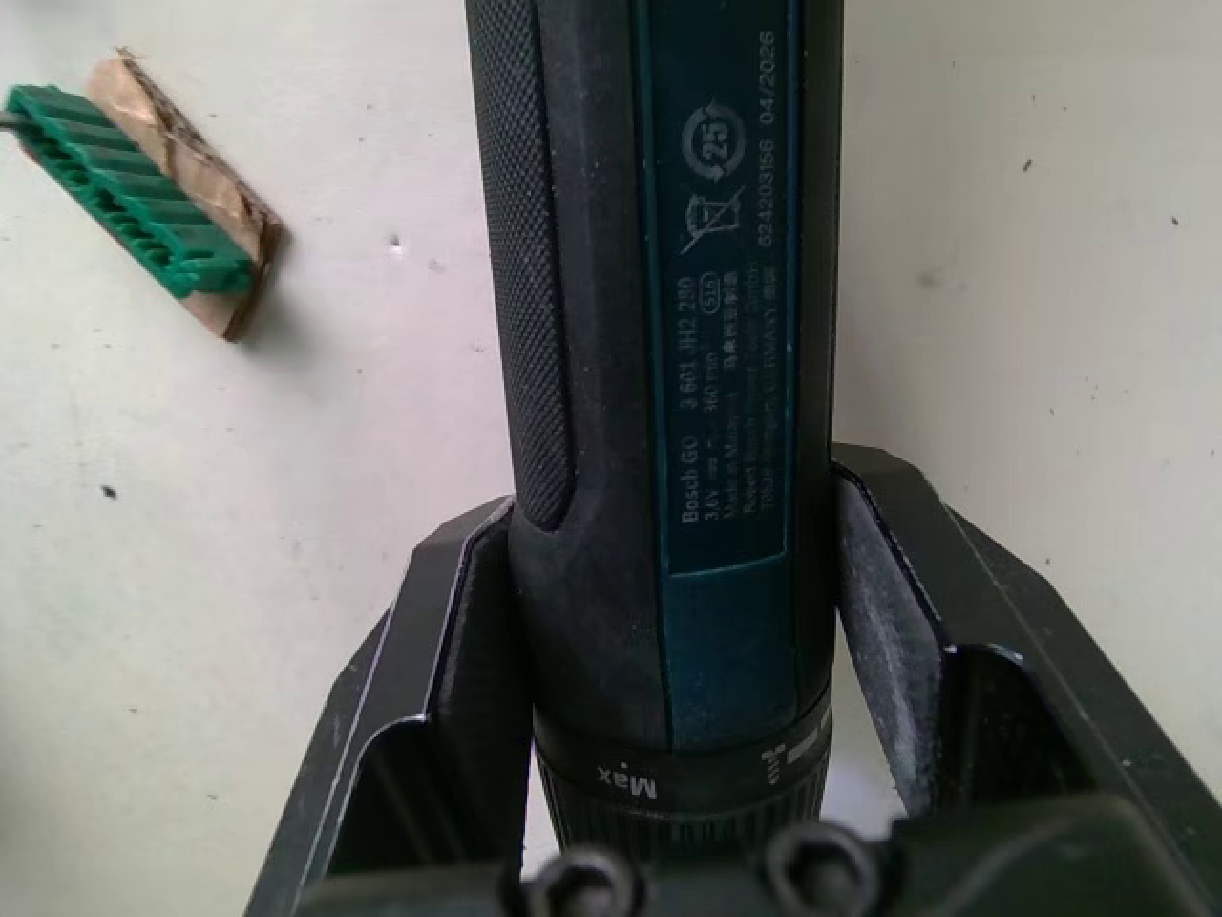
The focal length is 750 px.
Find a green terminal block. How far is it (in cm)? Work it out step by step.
Position in the image: (69, 138)
Edge pixels: (99, 220), (154, 164)
Size in the image = sqrt((154 - 99)^2 + (220 - 164)^2) = 78 px
Actual size: about 1.2 cm
Depth = focal length * actual size / size in the image = 750 * 1.2 / 78 = 11.5 cm
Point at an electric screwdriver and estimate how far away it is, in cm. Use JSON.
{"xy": [659, 134], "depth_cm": 6.1}
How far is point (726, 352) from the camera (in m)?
0.067
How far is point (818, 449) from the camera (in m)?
0.074
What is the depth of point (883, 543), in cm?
6.9
